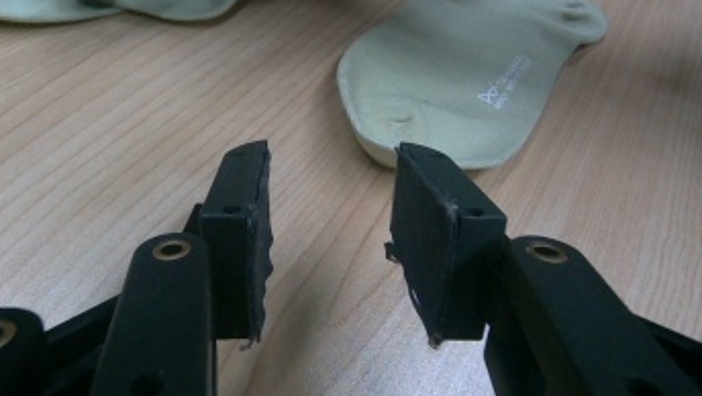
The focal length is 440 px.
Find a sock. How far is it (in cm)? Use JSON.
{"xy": [449, 72], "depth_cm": 18.7}
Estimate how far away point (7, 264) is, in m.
0.118
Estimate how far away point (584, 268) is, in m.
0.064
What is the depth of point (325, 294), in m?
0.126
